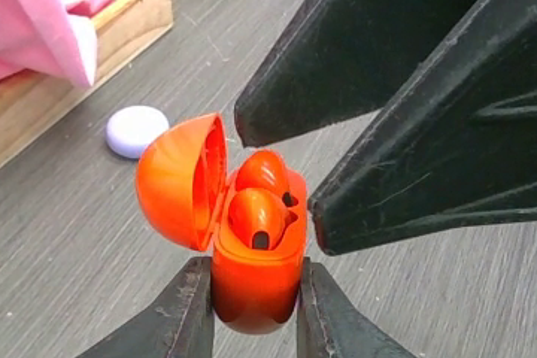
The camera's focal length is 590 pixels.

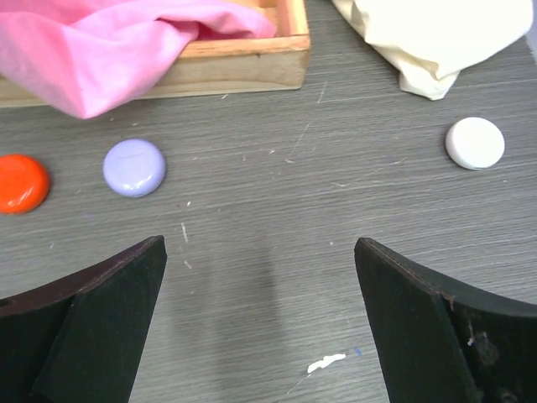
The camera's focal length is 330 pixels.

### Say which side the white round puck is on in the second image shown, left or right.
right

